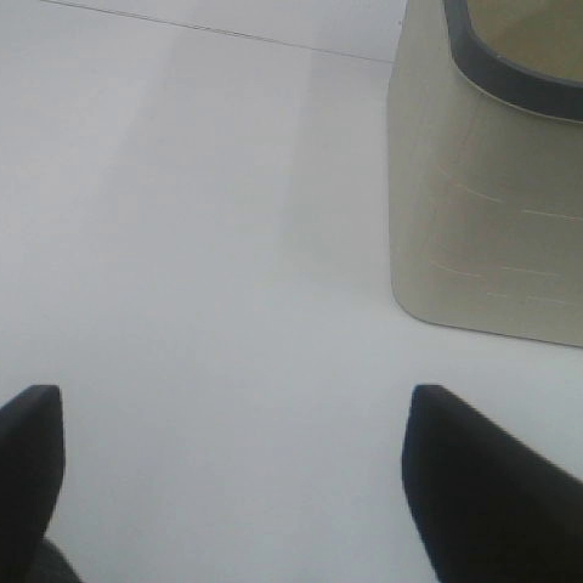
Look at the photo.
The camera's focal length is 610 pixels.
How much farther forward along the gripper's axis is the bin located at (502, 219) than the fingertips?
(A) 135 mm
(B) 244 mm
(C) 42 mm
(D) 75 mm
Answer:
(B)
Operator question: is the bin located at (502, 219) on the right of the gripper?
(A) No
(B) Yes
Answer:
(B)
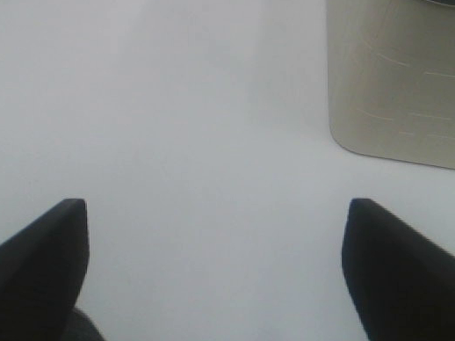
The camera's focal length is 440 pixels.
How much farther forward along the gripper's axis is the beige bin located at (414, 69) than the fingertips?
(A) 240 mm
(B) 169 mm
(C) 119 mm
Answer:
(A)
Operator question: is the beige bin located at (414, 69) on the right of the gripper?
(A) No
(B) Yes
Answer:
(B)
